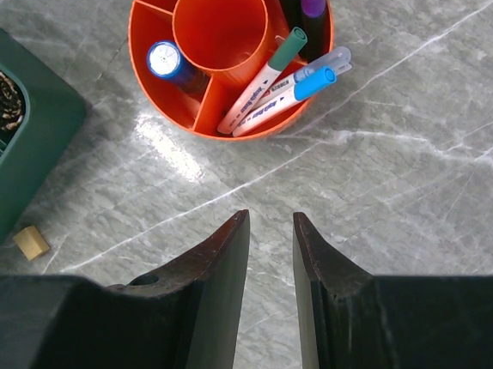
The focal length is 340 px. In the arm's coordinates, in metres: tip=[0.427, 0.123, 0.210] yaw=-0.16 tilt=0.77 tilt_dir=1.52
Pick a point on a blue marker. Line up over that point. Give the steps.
Blue marker: pixel (325, 76)
Spot straight below the gripper: (299, 175)
Error right in the image ≈ 0.024 m
Error up in the image ≈ 0.076 m
Image right, in the arm's axes = (cos(yaw), sin(yaw)) = (cos(-0.16), sin(-0.16)) = (0.987, -0.159)
Image up, in the arm's axes = (-sin(yaw), cos(yaw)) = (0.159, 0.987)
Move = error right × image right + error up × image up = 0.024 × (0.987, -0.159) + 0.076 × (0.159, 0.987) = (0.036, 0.071) m
Goal = tip + move = (0.427, 0.123) + (0.036, 0.071) = (0.463, 0.194) m
Distance to move = √(0.036² + 0.071²) = 0.080 m
Lined up before moving (within 0.02 m)? 0.080 ≥ 0.02, so no
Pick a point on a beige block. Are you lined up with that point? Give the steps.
Beige block: pixel (29, 239)
Spot straight below the gripper: (299, 175)
Error right in the image ≈ -0.302 m
Error up in the image ≈ -0.074 m
Image right, in the arm's axes = (cos(yaw), sin(yaw)) = (cos(-0.16), sin(-0.16)) = (0.987, -0.159)
Image up, in the arm's axes = (-sin(yaw), cos(yaw)) = (0.159, 0.987)
Move = error right × image right + error up × image up = -0.302 × (0.987, -0.159) + (-0.074) × (0.159, 0.987) = (-0.310, -0.025) m
Goal = tip + move = (0.427, 0.123) + (-0.310, -0.025) = (0.117, 0.098) m
Distance to move = √((-0.310)² + (-0.025)²) = 0.311 m
Lined up (within 0.02 m)? 0.311 ≥ 0.02, so no
